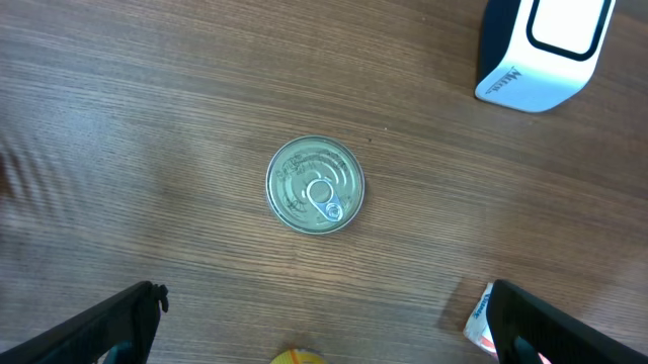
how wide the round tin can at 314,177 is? 7.4 cm
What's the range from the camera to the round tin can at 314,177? 25.1 cm
